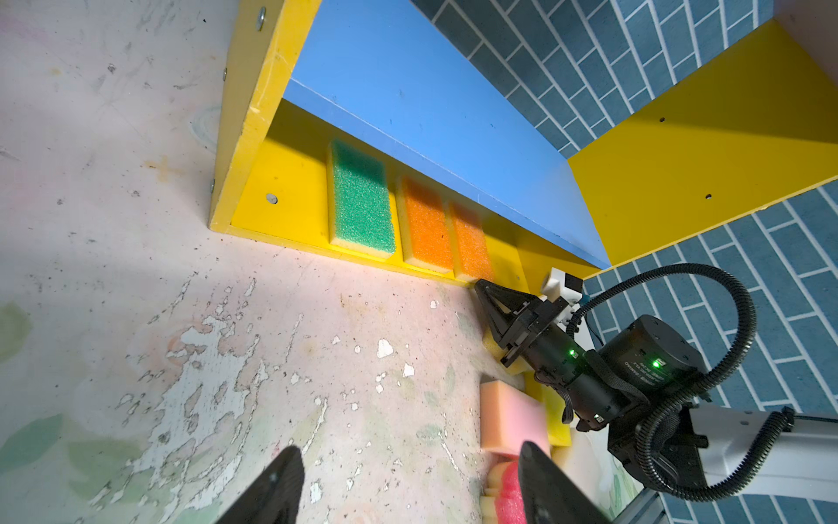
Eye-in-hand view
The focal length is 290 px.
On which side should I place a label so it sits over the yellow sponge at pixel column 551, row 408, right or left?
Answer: right
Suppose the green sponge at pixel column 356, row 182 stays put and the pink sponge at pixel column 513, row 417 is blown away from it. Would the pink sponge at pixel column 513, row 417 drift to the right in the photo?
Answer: yes
